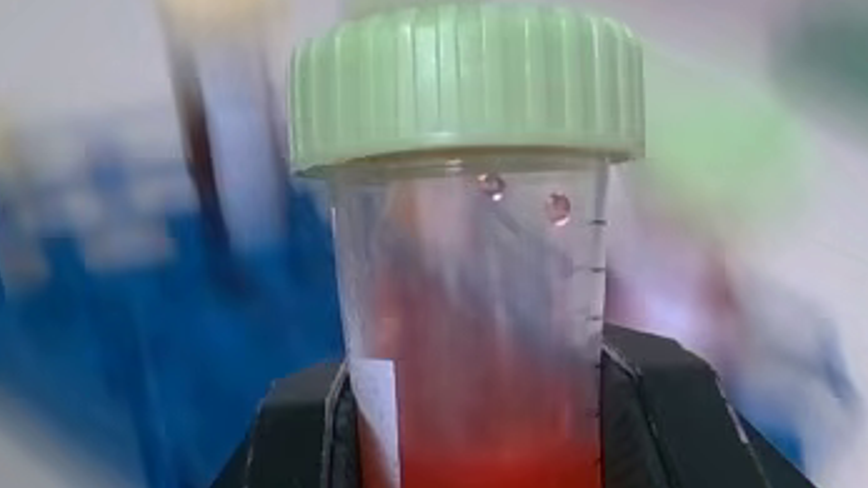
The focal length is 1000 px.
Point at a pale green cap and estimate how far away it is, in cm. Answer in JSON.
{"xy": [451, 76], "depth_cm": 7.9}
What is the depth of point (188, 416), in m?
0.238
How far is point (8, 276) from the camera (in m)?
0.280
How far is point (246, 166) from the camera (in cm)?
26.9
